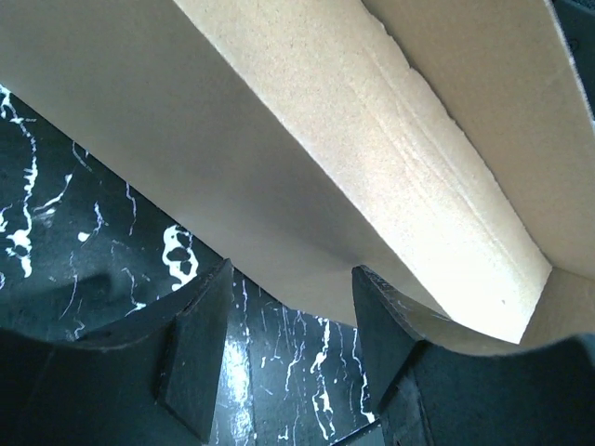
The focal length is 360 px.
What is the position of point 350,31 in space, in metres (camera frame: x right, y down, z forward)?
(0.018, -0.069, 0.127)

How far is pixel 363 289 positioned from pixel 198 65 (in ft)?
0.293

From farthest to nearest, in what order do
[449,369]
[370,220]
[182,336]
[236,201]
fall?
1. [236,201]
2. [370,220]
3. [182,336]
4. [449,369]

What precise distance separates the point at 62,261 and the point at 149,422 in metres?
0.182

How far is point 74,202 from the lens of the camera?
223 millimetres

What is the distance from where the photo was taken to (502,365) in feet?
0.159

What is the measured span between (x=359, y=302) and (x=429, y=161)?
0.065m

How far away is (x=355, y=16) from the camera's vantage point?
129 mm

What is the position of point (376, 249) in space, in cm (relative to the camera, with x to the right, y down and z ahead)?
(3.0, 0.9, 14.0)

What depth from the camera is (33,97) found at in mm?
198

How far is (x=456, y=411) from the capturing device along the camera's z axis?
62mm

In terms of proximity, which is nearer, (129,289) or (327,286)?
(327,286)

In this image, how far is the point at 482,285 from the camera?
17.0 cm

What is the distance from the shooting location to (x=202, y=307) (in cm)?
10.3

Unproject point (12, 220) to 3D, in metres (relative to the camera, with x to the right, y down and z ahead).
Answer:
(-0.161, -0.003, 0.202)

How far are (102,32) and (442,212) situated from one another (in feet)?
0.464

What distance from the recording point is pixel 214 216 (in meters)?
0.208

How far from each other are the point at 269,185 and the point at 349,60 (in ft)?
0.176

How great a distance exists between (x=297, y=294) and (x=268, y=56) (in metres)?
0.176

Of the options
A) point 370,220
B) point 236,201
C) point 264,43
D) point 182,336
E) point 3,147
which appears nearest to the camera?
point 182,336

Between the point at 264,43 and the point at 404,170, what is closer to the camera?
the point at 264,43

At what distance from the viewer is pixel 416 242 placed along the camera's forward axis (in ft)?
0.466
